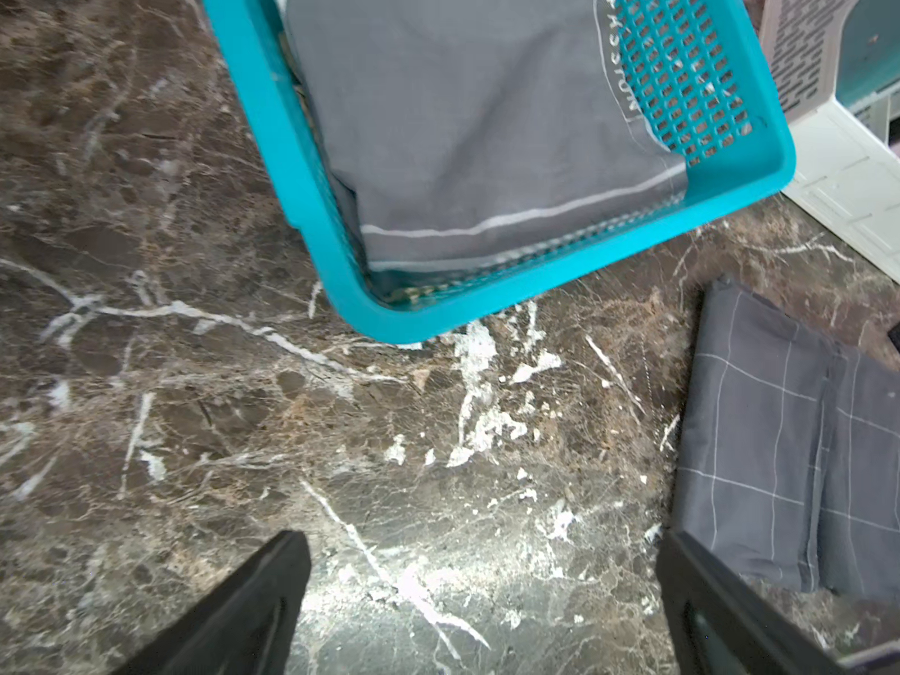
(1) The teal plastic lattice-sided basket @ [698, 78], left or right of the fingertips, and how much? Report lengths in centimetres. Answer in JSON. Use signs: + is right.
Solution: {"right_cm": 16.8}
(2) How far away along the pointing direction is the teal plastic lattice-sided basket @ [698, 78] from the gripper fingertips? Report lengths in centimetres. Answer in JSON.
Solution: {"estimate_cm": 28.6}
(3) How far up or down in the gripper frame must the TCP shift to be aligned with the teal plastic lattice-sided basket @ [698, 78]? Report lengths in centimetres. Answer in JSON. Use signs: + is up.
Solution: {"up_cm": 12.3}
